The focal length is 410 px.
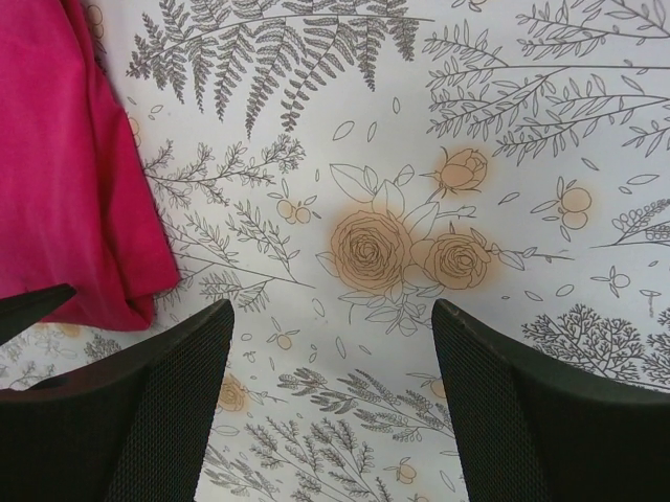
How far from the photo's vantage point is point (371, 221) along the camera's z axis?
19.3 cm

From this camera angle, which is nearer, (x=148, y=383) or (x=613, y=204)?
(x=148, y=383)

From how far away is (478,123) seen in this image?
0.16 metres

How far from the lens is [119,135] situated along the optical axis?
228 millimetres

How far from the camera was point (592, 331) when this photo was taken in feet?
0.56

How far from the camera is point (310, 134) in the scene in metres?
0.19

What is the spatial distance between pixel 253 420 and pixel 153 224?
137 mm

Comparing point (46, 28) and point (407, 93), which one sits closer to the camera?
point (407, 93)

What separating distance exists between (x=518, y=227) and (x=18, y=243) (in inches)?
11.24

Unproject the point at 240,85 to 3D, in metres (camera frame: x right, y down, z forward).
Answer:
(-0.046, -0.083, 0.199)

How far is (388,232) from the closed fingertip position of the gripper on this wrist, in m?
0.06

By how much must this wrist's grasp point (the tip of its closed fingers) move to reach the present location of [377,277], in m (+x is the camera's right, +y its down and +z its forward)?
(0.022, -0.008, 0.051)

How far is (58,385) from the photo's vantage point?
0.238 ft

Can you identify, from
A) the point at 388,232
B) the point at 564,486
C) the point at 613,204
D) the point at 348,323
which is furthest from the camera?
the point at 348,323

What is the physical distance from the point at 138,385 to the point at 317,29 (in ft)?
0.53

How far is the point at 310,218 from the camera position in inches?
8.06

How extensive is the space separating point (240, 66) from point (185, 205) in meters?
0.08

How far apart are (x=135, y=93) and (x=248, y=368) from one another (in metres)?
0.17

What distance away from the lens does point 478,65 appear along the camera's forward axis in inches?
6.22

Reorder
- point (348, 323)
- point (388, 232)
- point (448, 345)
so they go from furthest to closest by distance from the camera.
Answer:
point (348, 323)
point (388, 232)
point (448, 345)

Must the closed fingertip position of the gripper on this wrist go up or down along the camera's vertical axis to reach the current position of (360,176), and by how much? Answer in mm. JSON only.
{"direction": "up", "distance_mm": 56}

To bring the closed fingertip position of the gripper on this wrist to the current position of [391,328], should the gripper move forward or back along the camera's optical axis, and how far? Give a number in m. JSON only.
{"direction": "forward", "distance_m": 0.056}

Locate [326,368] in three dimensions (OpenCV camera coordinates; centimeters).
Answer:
(-0.5, 6.3, 22.8)

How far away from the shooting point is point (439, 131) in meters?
0.17

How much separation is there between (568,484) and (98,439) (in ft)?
0.25

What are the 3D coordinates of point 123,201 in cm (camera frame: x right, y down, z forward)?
(-12.0, -3.1, 23.1)

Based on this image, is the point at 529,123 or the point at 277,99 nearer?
the point at 529,123
